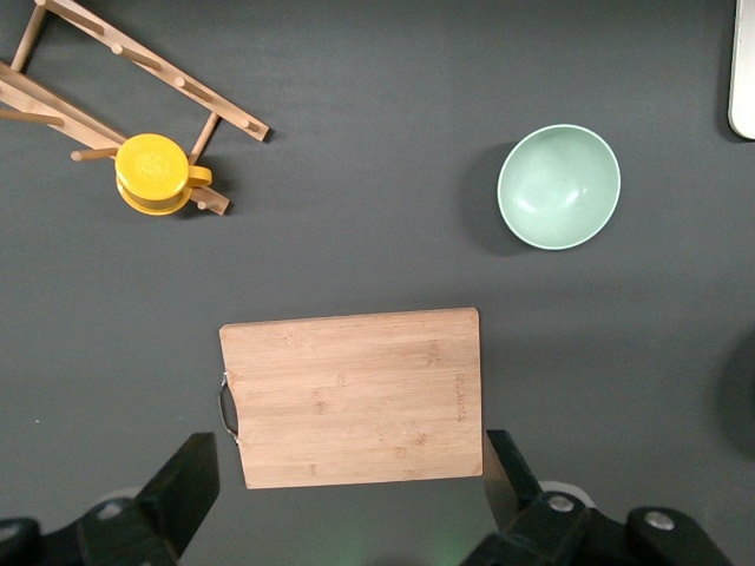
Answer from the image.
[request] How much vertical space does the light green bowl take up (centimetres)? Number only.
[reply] 4.8
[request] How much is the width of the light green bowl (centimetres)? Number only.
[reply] 13.0
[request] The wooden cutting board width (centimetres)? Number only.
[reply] 32.4
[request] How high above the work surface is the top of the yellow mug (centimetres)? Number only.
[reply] 11.6
